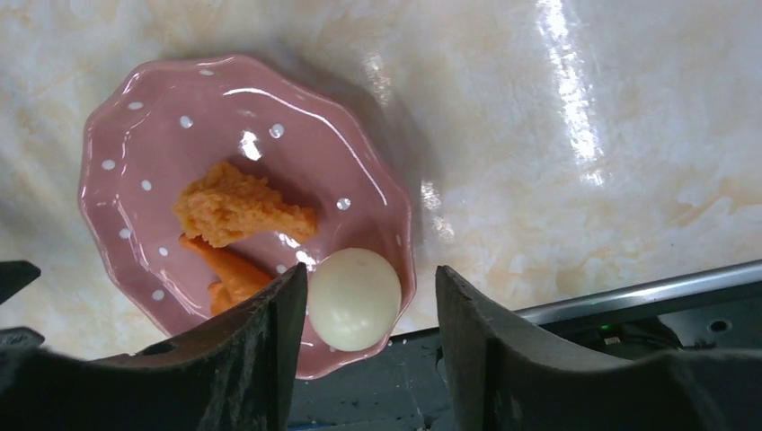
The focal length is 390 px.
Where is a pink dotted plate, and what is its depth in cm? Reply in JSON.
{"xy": [199, 112], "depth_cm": 19.9}
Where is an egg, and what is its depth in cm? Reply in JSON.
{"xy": [356, 289], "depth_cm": 18.0}
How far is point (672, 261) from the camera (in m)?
0.197
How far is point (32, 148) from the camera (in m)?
0.240
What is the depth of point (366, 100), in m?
0.191
